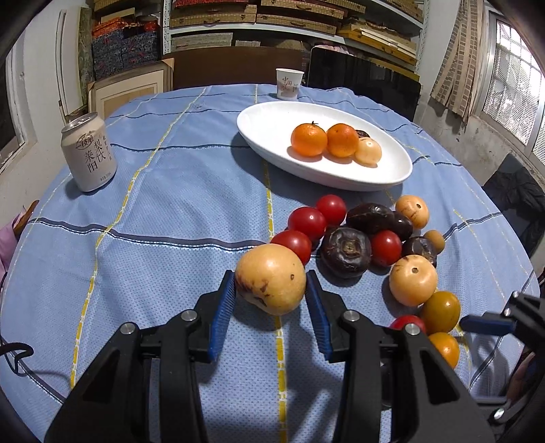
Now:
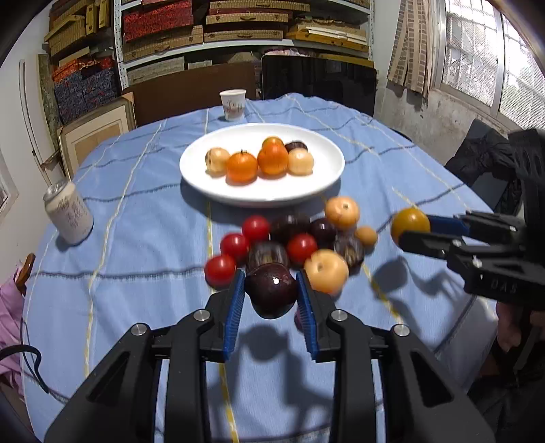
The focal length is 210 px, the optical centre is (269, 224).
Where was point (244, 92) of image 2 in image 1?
[301, 73]
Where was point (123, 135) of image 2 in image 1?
[161, 94]
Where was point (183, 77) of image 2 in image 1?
[229, 52]
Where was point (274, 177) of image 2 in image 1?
[339, 159]
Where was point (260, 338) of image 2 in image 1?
hidden
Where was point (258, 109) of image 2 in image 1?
[310, 94]
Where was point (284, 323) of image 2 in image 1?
hidden
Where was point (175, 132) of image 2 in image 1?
[222, 98]
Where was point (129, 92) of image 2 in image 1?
[170, 58]
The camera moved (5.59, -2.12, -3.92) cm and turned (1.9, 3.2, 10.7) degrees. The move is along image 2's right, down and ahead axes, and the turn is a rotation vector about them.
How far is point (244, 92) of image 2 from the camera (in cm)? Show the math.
Same point in image 1: (301, 73)
Lens distortion: too large to triangulate
Depth by eye ~ 48.1 cm
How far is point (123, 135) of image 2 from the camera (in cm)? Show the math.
Same point in image 1: (161, 94)
Lens distortion: too large to triangulate
Depth by eye ~ 53.6 cm
